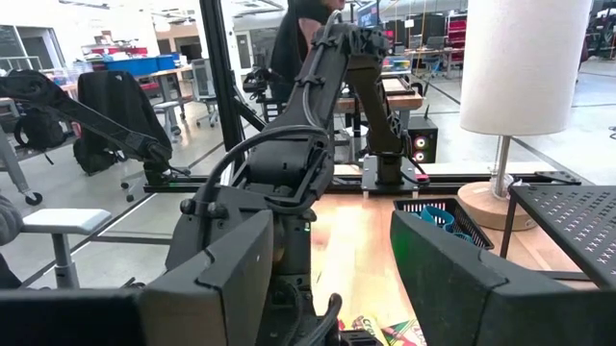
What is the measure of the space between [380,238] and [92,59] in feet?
13.610

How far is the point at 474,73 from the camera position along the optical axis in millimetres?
501

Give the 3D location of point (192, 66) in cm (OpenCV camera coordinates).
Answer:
(-168.1, -154.6, 460.7)

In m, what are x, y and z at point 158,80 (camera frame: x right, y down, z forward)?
(-1.798, -1.104, 3.771)

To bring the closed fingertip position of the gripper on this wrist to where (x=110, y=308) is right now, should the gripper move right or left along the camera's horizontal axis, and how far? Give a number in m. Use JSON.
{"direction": "left", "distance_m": 0.032}

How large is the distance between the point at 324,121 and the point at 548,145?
375.4cm

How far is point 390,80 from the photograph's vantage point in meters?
2.495

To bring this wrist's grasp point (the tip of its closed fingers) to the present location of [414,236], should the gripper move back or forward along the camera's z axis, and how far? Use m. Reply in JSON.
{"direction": "back", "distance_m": 0.021}

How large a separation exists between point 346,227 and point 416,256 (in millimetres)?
518

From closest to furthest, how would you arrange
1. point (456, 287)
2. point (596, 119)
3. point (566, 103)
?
point (456, 287) < point (566, 103) < point (596, 119)

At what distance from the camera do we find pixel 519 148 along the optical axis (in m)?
3.154

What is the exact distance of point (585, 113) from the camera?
4018 mm

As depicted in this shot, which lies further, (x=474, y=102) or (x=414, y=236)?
(x=474, y=102)

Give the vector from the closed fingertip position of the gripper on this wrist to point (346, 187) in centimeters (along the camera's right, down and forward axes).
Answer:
(8.3, 2.0, 61.5)

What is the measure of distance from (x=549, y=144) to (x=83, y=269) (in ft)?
13.651

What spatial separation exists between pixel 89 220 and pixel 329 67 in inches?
46.16

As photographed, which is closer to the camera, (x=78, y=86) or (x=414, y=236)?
(x=414, y=236)

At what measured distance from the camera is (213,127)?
4791mm

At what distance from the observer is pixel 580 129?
353.5cm

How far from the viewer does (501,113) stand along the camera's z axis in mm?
483

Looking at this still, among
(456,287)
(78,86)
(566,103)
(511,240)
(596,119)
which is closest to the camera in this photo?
(456,287)

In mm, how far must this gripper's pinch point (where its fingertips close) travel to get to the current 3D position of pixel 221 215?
144

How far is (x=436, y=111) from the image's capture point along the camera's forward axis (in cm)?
443.5

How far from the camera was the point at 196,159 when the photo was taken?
3430 mm

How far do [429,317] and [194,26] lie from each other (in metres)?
5.636

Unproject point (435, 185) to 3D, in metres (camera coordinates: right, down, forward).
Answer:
(0.285, 0.033, 0.690)

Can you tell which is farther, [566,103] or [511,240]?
[511,240]
